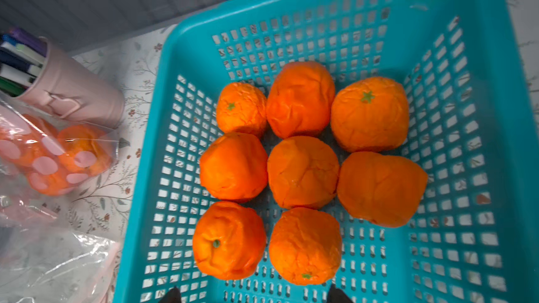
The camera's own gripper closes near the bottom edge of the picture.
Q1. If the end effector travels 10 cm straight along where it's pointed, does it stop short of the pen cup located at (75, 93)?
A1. yes

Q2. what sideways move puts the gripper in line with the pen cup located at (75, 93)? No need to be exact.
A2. 27 cm to the left

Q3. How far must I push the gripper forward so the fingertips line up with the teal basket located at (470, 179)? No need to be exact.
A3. 5 cm

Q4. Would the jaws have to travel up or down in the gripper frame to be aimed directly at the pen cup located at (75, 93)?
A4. up

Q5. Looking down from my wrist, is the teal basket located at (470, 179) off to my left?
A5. no

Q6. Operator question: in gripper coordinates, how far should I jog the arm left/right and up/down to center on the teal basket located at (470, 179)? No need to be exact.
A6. 13 cm to the right, 3 cm up

